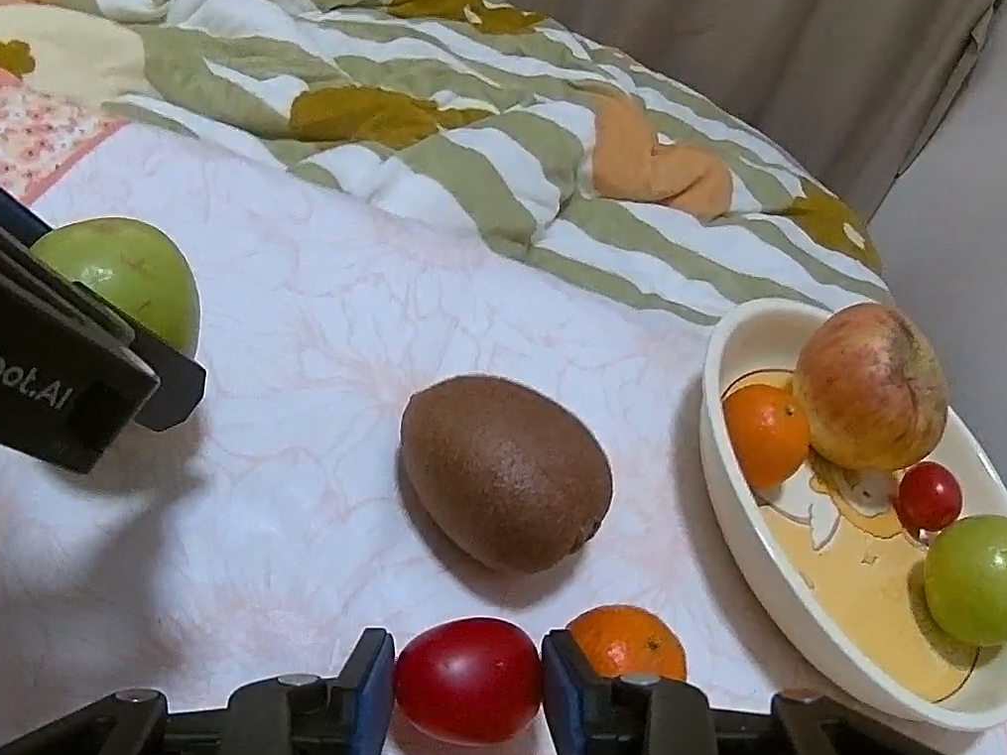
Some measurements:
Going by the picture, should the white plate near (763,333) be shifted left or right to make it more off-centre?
Right.
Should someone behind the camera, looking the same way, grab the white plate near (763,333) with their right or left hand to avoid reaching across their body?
Right.
